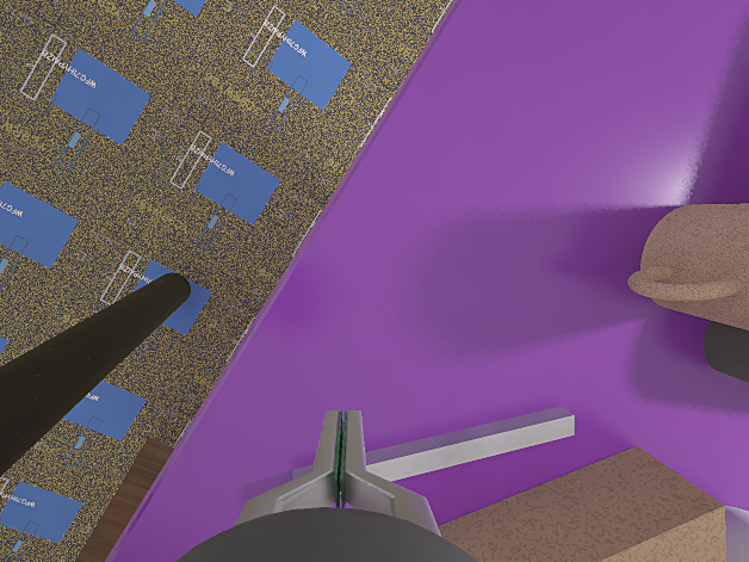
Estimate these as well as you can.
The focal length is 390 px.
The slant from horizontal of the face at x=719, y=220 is 89 deg.
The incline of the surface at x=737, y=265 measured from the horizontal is 90 deg.
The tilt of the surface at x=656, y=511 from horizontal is 90 deg.
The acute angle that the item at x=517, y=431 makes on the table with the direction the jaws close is 6 deg.
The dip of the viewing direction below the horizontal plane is 73 deg.
